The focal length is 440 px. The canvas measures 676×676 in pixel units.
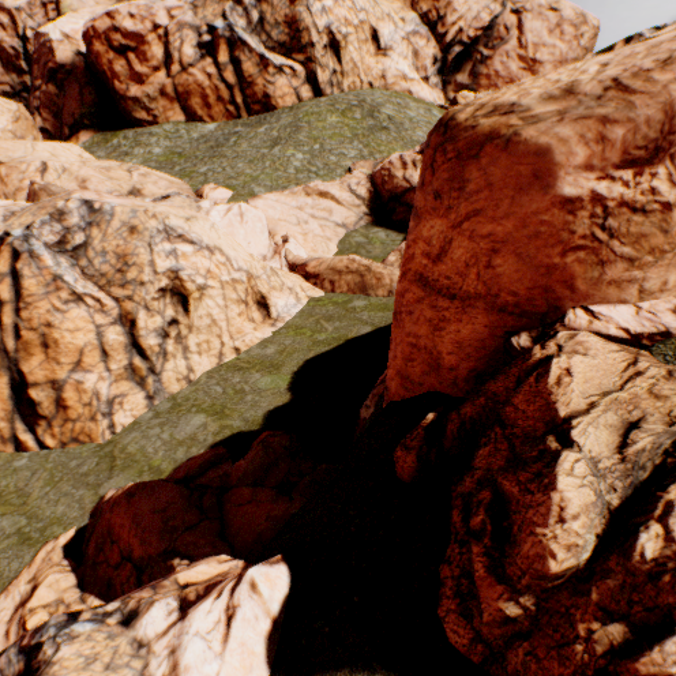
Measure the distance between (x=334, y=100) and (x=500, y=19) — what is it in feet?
108

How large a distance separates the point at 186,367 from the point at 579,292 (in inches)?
603

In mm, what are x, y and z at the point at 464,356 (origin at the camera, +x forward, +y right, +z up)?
(5984, 1664, -265)

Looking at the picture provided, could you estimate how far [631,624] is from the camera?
3.45m

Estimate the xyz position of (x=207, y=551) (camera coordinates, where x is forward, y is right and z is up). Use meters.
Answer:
(8.71, -2.75, -4.50)

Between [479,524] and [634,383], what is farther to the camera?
[634,383]

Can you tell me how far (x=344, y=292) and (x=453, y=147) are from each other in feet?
57.4

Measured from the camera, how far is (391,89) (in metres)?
60.6

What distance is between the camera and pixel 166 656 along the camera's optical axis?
4.78 meters

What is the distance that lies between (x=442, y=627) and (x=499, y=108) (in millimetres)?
5898

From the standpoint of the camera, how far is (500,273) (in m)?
5.36

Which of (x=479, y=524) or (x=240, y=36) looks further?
(x=240, y=36)

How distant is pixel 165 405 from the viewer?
16381 millimetres

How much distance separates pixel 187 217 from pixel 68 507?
41.9 feet

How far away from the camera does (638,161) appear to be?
496cm

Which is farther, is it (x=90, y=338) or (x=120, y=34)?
(x=120, y=34)

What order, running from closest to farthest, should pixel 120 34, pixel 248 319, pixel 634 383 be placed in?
1. pixel 634 383
2. pixel 248 319
3. pixel 120 34

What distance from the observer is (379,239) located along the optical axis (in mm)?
29917

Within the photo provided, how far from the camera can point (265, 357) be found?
18479mm

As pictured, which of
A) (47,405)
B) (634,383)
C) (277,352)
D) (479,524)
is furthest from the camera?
(277,352)

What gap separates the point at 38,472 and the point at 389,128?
45.1 meters

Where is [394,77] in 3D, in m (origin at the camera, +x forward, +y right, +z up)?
(60.70, 7.15, 34.16)

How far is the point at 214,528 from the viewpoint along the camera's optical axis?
990 cm
